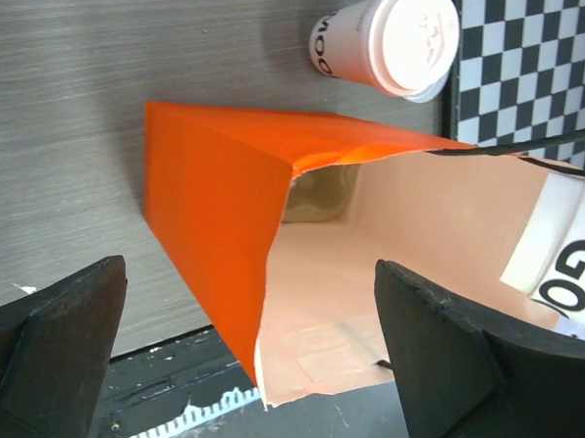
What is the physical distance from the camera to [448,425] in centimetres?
9.7

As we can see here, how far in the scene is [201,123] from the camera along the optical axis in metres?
0.250

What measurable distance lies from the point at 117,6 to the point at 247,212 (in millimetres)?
255

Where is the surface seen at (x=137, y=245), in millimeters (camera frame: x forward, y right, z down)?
(404, -152, 26)

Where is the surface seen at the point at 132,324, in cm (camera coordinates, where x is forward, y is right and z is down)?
(42.7, -16.6, 11.0)

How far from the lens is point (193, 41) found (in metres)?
0.373

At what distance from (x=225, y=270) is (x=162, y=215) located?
5.76 inches

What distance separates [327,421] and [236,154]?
53.7 cm

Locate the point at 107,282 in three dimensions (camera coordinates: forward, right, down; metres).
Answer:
(0.127, -0.057, 0.020)

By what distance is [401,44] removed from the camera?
34.4 centimetres

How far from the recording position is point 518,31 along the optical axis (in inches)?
21.50

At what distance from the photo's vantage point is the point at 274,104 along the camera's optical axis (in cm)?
43.2

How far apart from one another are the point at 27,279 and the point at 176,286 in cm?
14.0

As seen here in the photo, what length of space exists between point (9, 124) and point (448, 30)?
1.202 ft

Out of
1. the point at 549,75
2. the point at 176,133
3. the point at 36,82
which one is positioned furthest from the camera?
the point at 549,75

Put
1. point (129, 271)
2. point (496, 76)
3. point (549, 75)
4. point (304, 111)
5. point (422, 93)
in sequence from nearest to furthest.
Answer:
point (129, 271) → point (304, 111) → point (422, 93) → point (496, 76) → point (549, 75)

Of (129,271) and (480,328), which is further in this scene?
(129,271)

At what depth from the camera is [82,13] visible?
12.70 inches

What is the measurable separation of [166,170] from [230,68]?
0.135 meters

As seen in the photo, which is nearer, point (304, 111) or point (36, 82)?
point (36, 82)

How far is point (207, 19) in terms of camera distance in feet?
1.223

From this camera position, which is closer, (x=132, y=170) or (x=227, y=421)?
(x=132, y=170)

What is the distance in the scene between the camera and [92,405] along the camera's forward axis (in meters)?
0.116
